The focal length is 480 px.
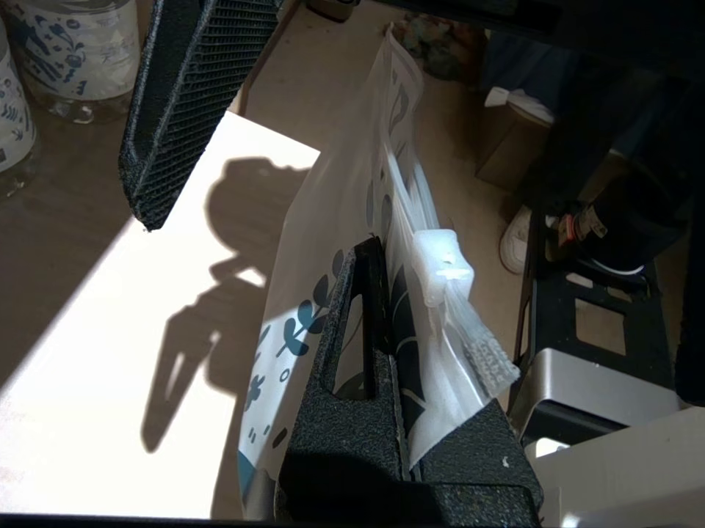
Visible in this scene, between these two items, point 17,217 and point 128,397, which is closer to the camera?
point 128,397

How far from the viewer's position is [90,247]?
26.5 cm

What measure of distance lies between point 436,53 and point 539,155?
771 mm

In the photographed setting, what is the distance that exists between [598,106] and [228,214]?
1.206 m

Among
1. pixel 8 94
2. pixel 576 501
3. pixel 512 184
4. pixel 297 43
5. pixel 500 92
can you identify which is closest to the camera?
pixel 8 94

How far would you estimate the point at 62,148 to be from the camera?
0.967ft

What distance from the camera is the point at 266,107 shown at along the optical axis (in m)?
1.611

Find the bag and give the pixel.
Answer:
(311, 293)

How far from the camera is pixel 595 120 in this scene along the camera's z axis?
123.9cm

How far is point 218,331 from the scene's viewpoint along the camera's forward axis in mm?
263

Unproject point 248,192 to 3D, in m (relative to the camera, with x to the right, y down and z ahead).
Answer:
(-0.070, -0.048, 0.322)

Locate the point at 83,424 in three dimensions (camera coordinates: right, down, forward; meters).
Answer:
(-0.126, 0.075, 0.218)

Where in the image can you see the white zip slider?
(443, 267)

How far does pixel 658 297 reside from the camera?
1.762 feet

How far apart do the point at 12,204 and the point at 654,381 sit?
547 millimetres

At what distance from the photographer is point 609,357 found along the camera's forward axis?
46.8cm

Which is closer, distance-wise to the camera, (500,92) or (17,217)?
(17,217)

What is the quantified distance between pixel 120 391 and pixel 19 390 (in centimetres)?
4.4

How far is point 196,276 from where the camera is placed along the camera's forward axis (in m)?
0.276
